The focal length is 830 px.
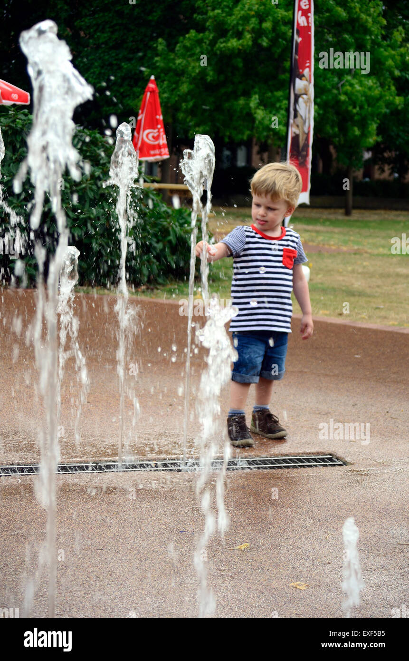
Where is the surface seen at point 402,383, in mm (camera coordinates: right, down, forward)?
(1428, 379, 6023)

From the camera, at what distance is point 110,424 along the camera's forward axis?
15.6 feet

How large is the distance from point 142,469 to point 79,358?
2.49 metres

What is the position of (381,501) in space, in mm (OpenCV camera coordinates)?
(781, 757, 3686)

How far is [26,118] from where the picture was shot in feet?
32.6

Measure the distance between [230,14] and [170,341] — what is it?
20.7 meters

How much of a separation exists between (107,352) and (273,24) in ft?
68.0

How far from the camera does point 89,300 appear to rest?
8.46m

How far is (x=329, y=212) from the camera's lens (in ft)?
108

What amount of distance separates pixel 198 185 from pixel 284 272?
2.46 feet

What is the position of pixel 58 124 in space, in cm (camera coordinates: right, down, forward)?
(-50, -71, 288)

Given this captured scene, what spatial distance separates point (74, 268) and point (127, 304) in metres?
0.67

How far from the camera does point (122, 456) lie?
4.15m

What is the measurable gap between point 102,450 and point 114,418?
60cm

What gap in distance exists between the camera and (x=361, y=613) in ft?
8.69

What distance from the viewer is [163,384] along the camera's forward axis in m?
5.70

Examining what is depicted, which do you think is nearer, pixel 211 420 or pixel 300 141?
pixel 211 420

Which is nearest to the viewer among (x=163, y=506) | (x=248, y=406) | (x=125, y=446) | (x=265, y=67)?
(x=163, y=506)

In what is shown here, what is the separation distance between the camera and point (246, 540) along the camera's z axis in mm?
3199
